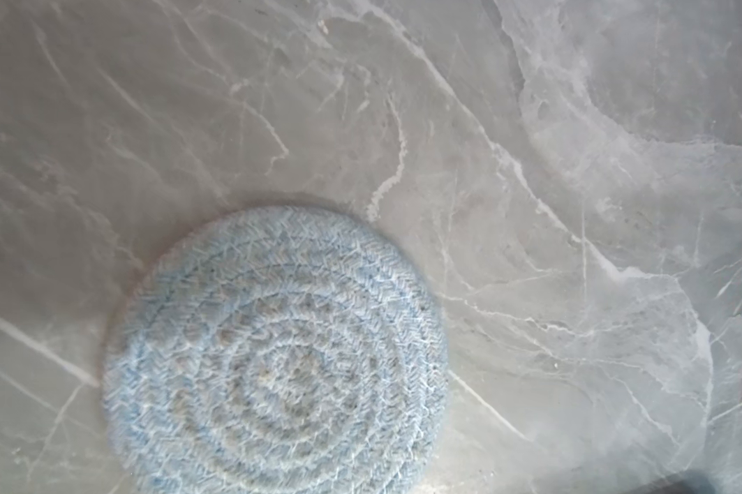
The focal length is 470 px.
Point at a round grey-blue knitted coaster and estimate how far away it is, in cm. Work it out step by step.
Position in the image: (276, 386)
Edges: (104, 379), (445, 379)
Size in pixels = 445 − 104 = 341 px
Real size ≈ 10.3 cm
Distance = focal length × real size / size in pixels = 470 × 10.3 / 341 = 14.2 cm
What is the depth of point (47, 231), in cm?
12.3
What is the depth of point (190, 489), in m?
0.14
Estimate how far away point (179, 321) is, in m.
0.13
